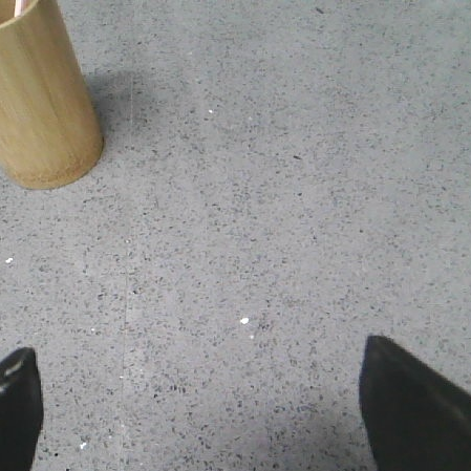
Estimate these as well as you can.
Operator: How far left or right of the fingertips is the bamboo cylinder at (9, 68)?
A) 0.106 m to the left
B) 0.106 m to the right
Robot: A
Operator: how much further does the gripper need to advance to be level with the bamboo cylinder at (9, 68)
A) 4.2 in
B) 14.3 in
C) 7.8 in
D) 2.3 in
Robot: C
